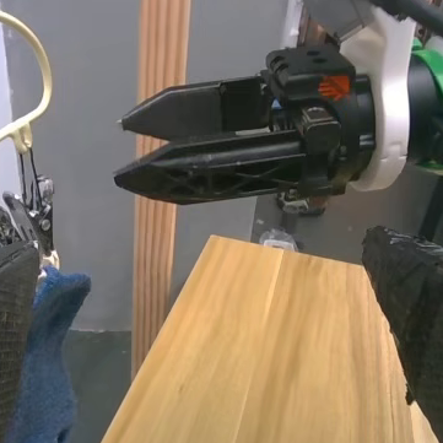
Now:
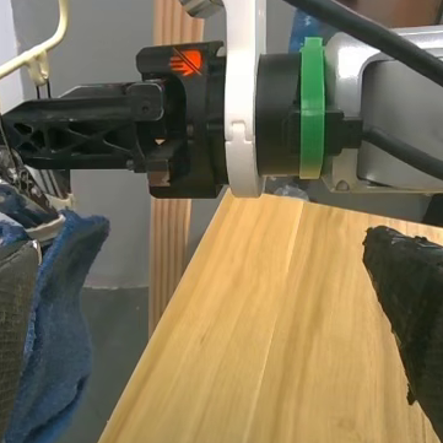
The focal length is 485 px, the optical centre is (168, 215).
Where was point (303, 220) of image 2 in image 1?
[283, 269]
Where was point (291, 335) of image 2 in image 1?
[268, 385]
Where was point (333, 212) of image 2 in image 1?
[311, 262]
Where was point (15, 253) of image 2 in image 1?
on the gripper
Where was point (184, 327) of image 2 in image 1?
[163, 376]
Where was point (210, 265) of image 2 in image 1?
[191, 314]
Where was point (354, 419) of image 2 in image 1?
out of view
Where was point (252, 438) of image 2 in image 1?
out of view
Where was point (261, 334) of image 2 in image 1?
[239, 384]
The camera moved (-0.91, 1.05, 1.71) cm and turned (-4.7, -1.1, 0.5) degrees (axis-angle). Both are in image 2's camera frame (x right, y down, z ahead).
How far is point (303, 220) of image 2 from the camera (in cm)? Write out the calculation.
In image 1: (283, 269)
Lens distortion: small
With the camera's turn undone = (283, 269) rotated by (4.7, 1.1, -0.5) degrees = (292, 228)
Shift in x = 292 − 303 = -11 px
Pixels from centre = 292 − 168 = 124 px
Depth = (focal length × move right − pixels from centre × move ahead) / shift = (485 × (-0.91) − 124 × 1.71) / (-11) = (-441.35 − 212.04) / (-11) = -653.39 / (-11) = 59.4 cm
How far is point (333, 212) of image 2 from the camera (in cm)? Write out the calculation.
In image 1: (311, 262)
Lens distortion: small
With the camera's turn undone = (311, 262) rotated by (4.7, 1.1, -0.5) degrees = (321, 221)
Shift in x = 321 − 333 = -12 px
Pixels from centre = 321 − 168 = 153 px
Depth = (focal length × move right − pixels from centre × move ahead) / shift = (485 × (-0.91) − 153 × 1.71) / (-12) = (-441.35 − 261.63) / (-12) = -702.98 / (-12) = 58.6 cm
